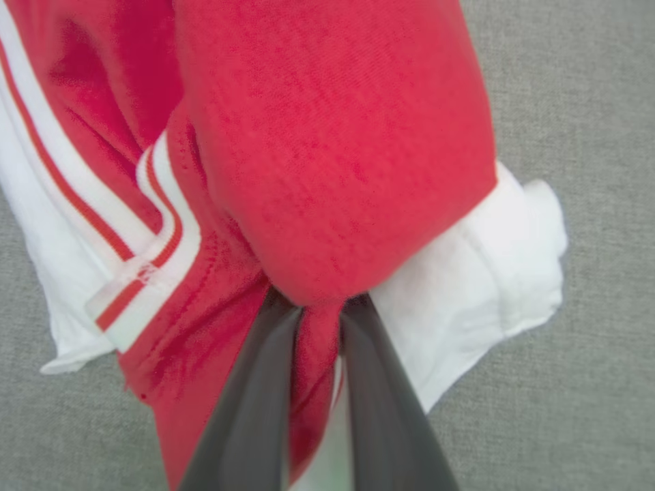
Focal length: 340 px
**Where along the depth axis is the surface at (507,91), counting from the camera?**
approx. 13.3 cm

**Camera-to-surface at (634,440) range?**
approx. 11.2 cm

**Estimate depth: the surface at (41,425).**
approx. 10.8 cm

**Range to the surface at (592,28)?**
approx. 14.3 cm

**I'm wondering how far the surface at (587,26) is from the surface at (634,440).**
approx. 16.3 cm

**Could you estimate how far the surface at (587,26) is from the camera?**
approx. 14.3 cm

